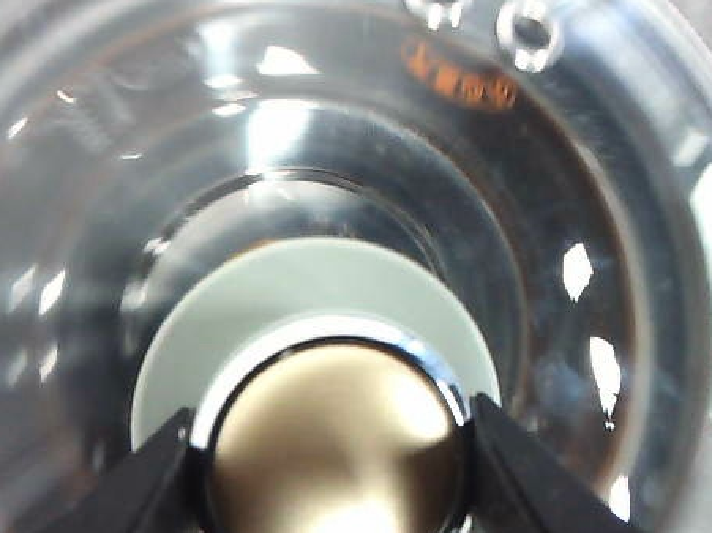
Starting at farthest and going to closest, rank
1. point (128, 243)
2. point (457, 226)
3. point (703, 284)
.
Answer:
point (457, 226), point (128, 243), point (703, 284)

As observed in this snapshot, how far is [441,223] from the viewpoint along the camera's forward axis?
29.6 cm

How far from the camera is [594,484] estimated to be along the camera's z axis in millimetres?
234

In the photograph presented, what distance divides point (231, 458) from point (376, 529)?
0.080ft

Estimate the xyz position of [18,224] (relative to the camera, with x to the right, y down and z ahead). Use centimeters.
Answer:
(-10.4, -1.3, 22.0)

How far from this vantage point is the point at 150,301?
0.923 ft

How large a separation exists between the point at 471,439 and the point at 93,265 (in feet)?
0.620

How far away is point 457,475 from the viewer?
0.111 metres

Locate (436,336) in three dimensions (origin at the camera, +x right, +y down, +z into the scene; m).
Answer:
(0.016, 0.014, 0.139)

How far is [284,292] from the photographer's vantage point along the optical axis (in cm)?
13.3

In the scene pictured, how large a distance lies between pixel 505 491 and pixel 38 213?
7.18 inches

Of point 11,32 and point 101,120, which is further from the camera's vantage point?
point 101,120

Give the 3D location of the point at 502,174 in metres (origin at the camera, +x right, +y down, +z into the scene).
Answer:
(0.054, -0.034, 0.262)

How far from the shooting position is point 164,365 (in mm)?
132

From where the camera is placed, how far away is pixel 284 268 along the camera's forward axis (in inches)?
5.32

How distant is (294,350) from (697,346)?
0.140 metres

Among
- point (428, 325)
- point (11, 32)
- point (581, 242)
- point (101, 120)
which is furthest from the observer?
point (581, 242)

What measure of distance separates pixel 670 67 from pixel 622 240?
0.183 feet

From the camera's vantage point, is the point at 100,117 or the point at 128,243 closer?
the point at 100,117

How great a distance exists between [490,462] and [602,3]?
0.130m

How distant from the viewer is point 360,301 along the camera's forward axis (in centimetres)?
13.5

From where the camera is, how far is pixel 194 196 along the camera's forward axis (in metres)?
0.283

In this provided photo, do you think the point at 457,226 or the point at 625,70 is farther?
the point at 457,226
